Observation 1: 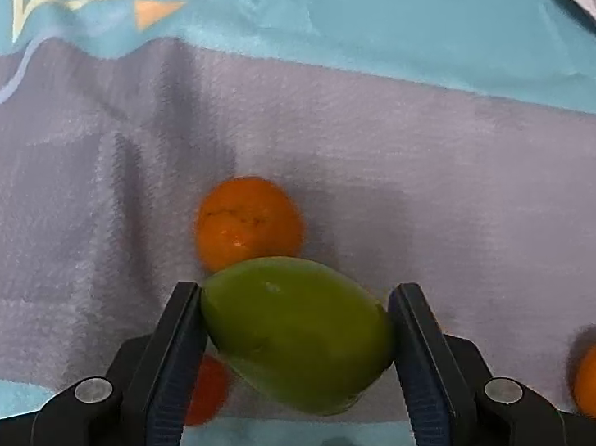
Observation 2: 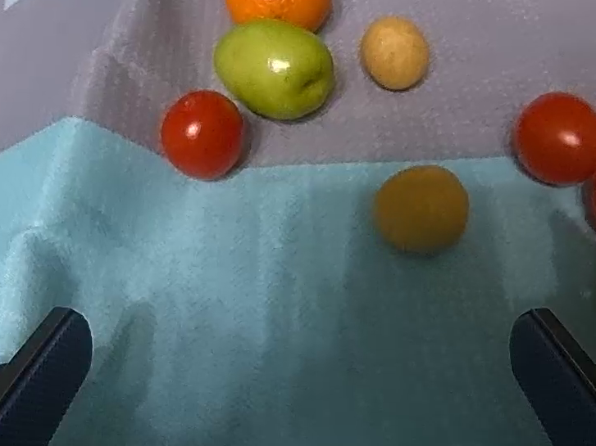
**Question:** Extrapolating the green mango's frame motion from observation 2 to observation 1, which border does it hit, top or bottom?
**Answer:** bottom

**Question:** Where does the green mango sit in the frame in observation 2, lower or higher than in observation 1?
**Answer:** higher

